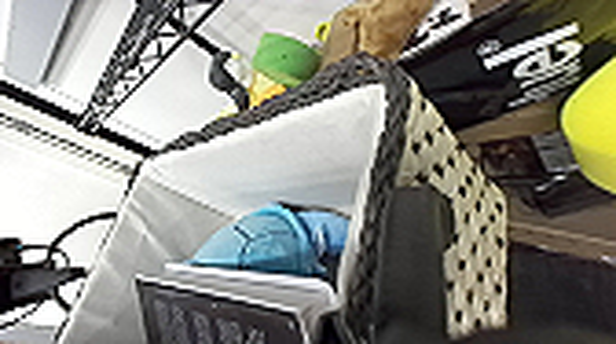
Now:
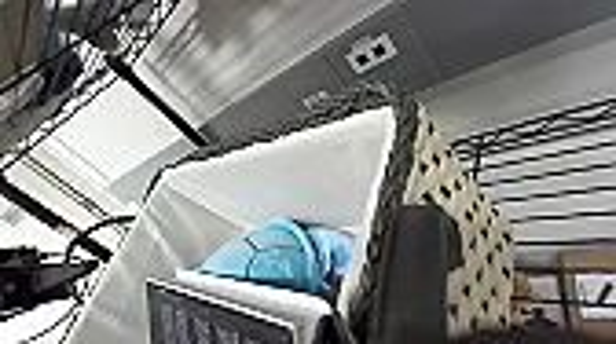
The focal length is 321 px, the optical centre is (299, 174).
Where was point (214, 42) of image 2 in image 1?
out of view
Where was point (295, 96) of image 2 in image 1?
out of view
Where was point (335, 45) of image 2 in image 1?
out of view
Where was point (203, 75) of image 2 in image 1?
out of view
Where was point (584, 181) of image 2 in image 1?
out of view
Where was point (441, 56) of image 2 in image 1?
out of view
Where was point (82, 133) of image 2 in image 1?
out of view
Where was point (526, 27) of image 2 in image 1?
out of view
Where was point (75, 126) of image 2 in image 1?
out of view
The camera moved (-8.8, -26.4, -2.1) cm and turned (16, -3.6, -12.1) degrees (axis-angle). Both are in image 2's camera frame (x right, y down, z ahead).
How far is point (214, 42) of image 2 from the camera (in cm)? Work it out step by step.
Match in image 1: out of view, so can't triangulate
Depth ≈ 60.7 cm
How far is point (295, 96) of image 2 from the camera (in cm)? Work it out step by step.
Match in image 1: out of view, so can't triangulate
Depth ≈ 56.3 cm
